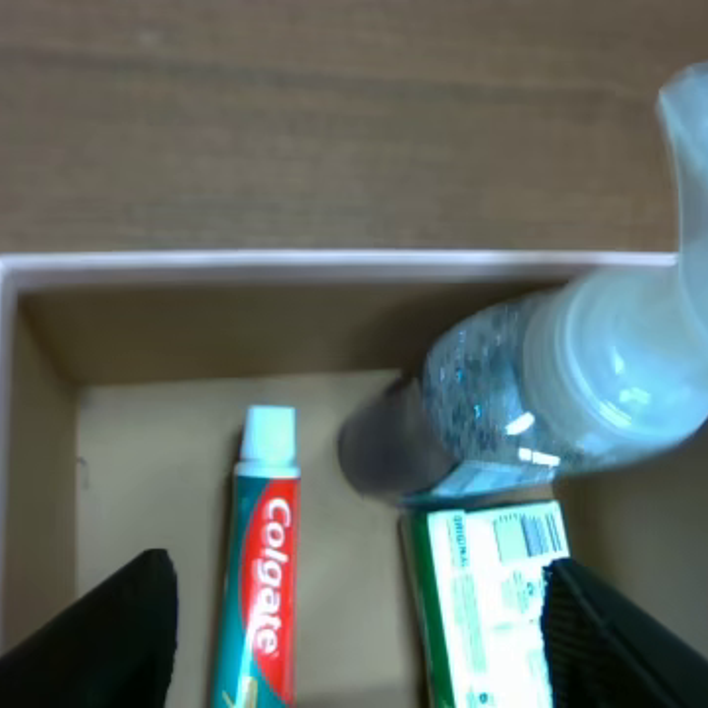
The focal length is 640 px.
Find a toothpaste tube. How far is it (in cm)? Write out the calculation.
Pixel: (256, 622)
Endpoints: (228, 556), (295, 558)
Size in the image = sqrt((295 - 228)^2 + (558 - 556)^2) = 67 px
Actual size: about 2.1 cm
Depth = focal length * actual size / size in the image = 640 * 2.1 / 67 = 20.1 cm
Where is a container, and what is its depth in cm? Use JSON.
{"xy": [138, 343], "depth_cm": 19.2}
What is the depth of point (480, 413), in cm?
15.2
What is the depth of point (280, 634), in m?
0.198
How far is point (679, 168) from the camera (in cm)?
10.8
